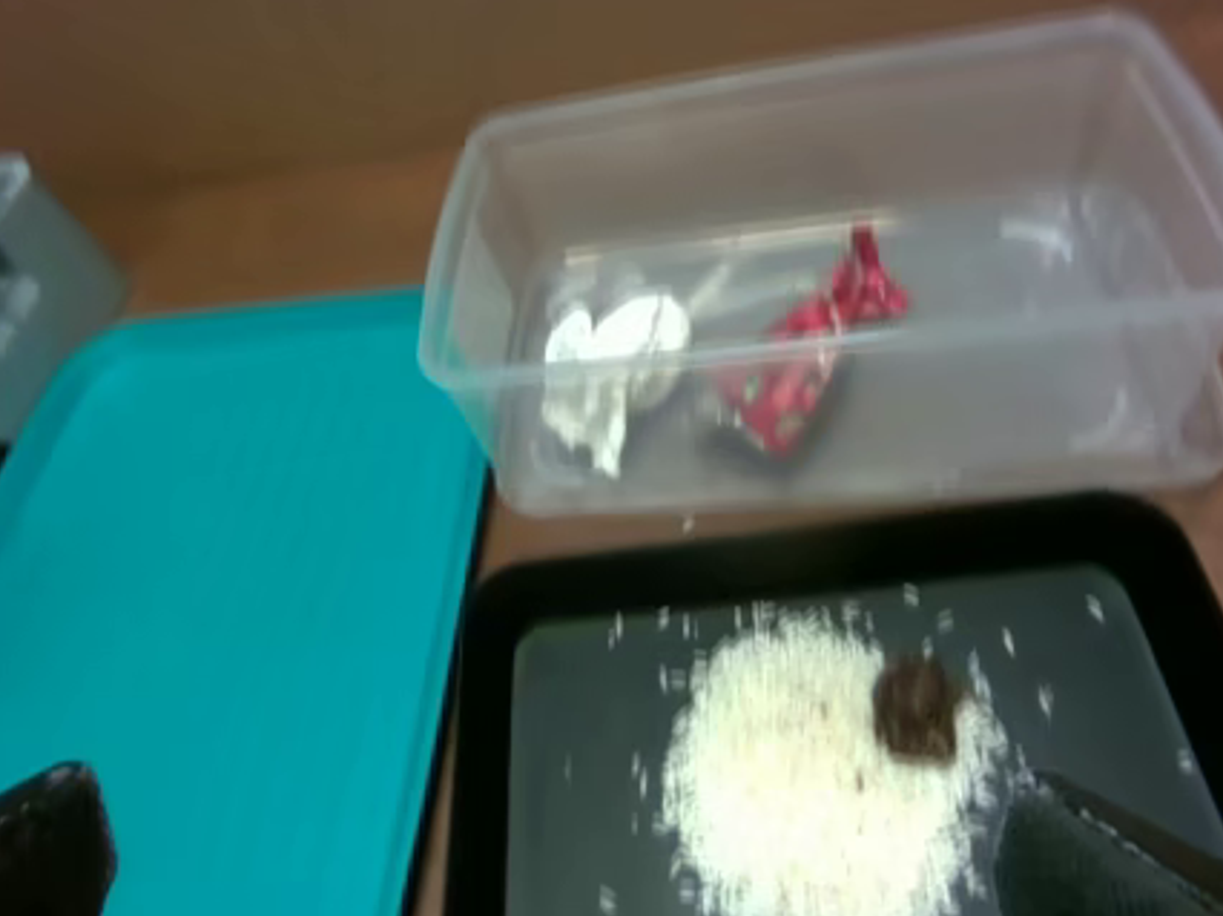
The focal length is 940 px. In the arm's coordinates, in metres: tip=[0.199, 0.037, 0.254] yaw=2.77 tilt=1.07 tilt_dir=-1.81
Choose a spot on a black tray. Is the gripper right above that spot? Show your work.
Black tray: at (1109, 535)
Going straight down, the gripper lands: below the image
Gap right in the image ≈ 0.162 m
Gap up in the image ≈ 0.165 m
Image right, in the arm's axes = (cos(yaw), sin(yaw)) = (cos(2.77), sin(2.77)) = (-0.932, 0.363)
Image up, in the arm's axes = (-sin(yaw), cos(yaw)) = (-0.363, -0.932)
Move = gap right × image right + gap up × image up = 0.162 × (-0.932, 0.363) + 0.165 × (-0.363, -0.932) = (-0.211, -0.095) m
New position = tip + move = (0.199, 0.037) + (-0.211, -0.095) = (-0.012, -0.058) m
Distance to move = √((-0.211)² + (-0.095)²) = 0.231 m
Lined up (within 0.02 m)? 0.231 ≥ 0.02, so no
